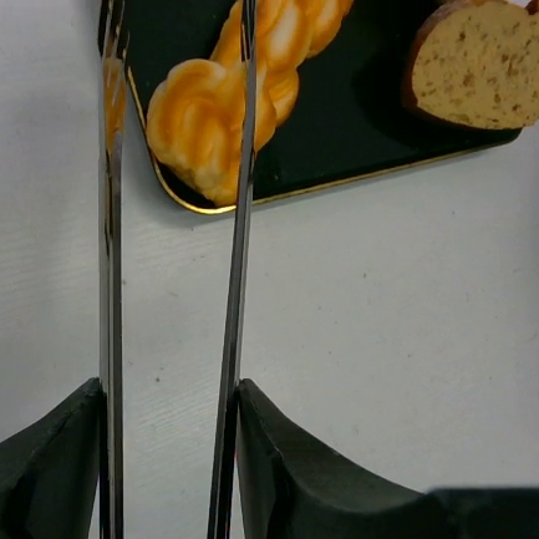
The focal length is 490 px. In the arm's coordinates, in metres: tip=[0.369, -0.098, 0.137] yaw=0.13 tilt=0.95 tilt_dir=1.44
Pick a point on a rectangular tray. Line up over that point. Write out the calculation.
Rectangular tray: pixel (349, 131)
Going straight down, the gripper lands at: (106, 361)
Gap right in the picture: about 0.160 m
Gap up in the picture: about 0.154 m
Picture right, in the arm's axes = (cos(yaw), sin(yaw)) = (cos(0.13), sin(0.13)) = (0.992, 0.130)
Picture up, in the arm's axes = (-sin(yaw), cos(yaw)) = (-0.130, 0.992)
Move = gap right * picture right + gap up * picture up = 0.160 * (0.992, 0.130) + 0.154 * (-0.130, 0.992) = (0.139, 0.174) m
Goal = tip + move = (0.369, -0.098) + (0.139, 0.174) = (0.508, 0.076) m
Distance to move = sqrt(0.139^2 + 0.174^2) = 0.223 m
Lined up already (within 0.02 m)? 0.223 >= 0.02, so no
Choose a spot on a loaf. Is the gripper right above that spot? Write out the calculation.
Loaf: pixel (484, 55)
Going straight down, the gripper lands at: (106, 361)
Gap right in the picture: about 0.245 m
Gap up in the picture: about 0.206 m
Picture right, in the arm's axes = (cos(yaw), sin(yaw)) = (cos(0.13), sin(0.13)) = (0.992, 0.130)
Picture up, in the arm's axes = (-sin(yaw), cos(yaw)) = (-0.130, 0.992)
Move = gap right * picture right + gap up * picture up = 0.245 * (0.992, 0.130) + 0.206 * (-0.130, 0.992) = (0.216, 0.236) m
Goal = tip + move = (0.369, -0.098) + (0.216, 0.236) = (0.585, 0.138) m
Distance to move = sqrt(0.216^2 + 0.236^2) = 0.320 m
Lined up (within 0.02 m)? 0.320 >= 0.02, so no
